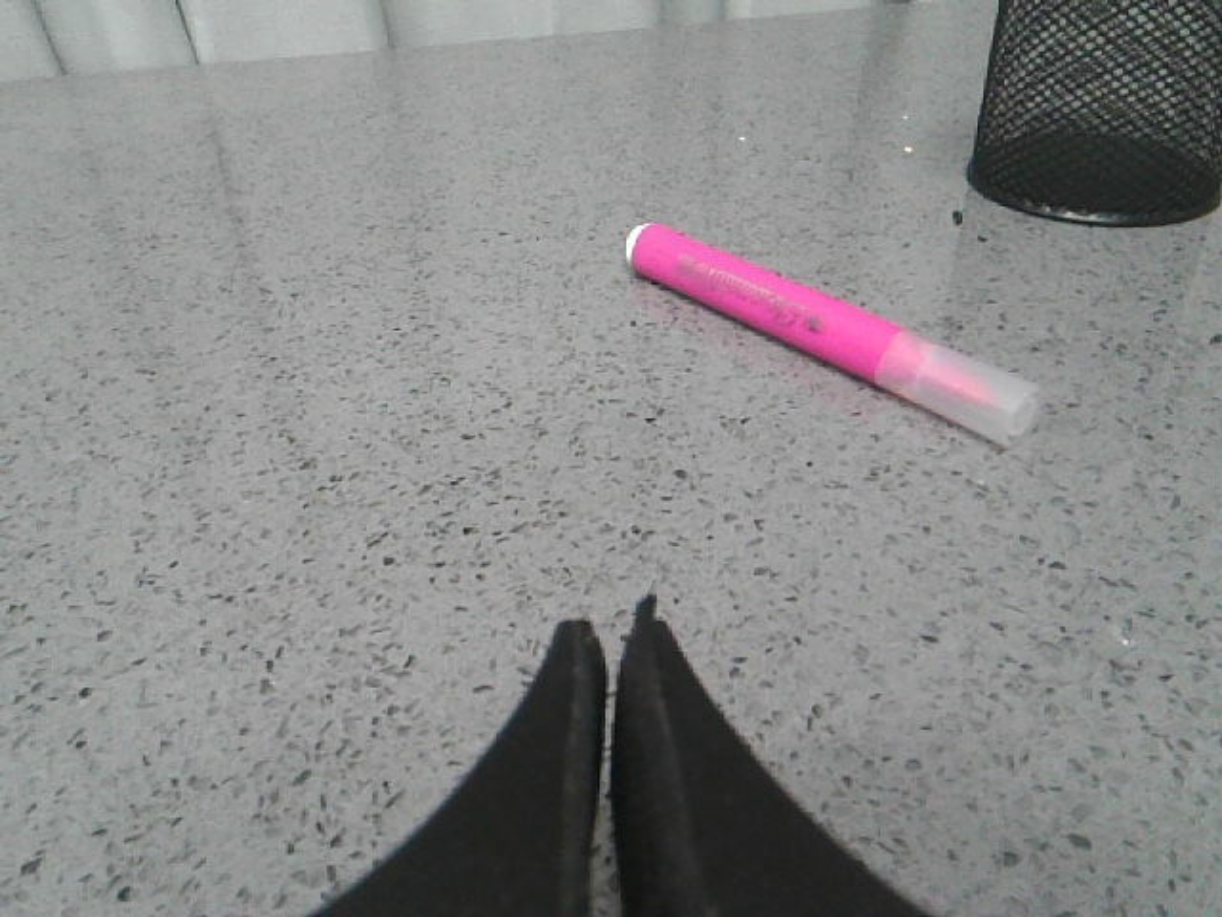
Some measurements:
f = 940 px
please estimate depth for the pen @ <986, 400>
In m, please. ~0.218 m
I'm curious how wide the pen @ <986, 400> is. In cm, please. ~1.5 cm
